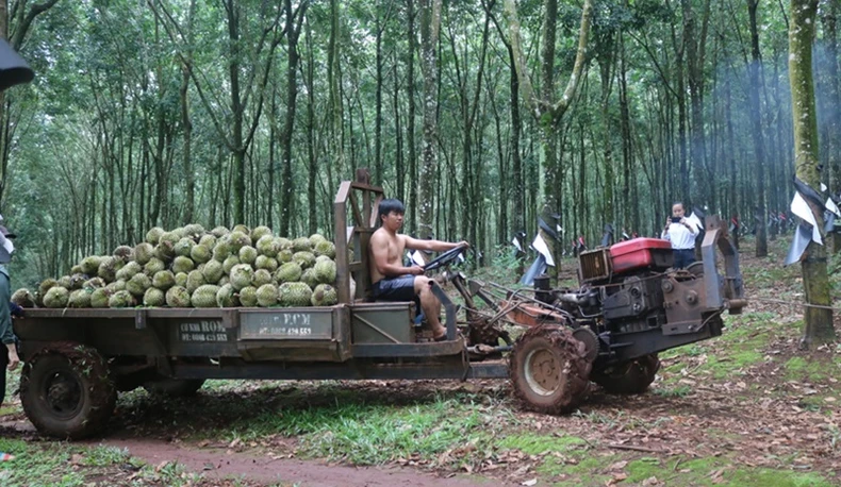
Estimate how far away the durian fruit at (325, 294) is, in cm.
575.4
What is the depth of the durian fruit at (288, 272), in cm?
598.4
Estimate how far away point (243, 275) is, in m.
5.984
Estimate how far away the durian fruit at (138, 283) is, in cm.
635.5
